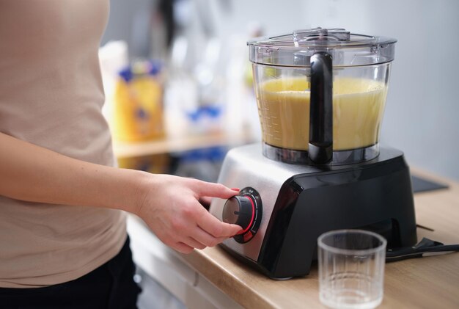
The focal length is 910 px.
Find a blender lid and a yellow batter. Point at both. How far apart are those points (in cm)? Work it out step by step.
Blender lid: pixel (322, 42), depth: about 132.3 cm
Yellow batter: pixel (296, 112), depth: about 133.8 cm
Offset across the image: about 10.8 cm
Depth offset = 133.8 - 132.3 = 1.5 cm
Total distance = sqrt(offset across the image^2 + depth offset^2) = sqrt(10.8^2 + 1.5^2) = 10.9 cm
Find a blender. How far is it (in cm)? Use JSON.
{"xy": [314, 151], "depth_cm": 130.0}
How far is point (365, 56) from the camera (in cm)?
133.1
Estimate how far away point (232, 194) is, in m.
1.315
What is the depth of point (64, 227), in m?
1.384
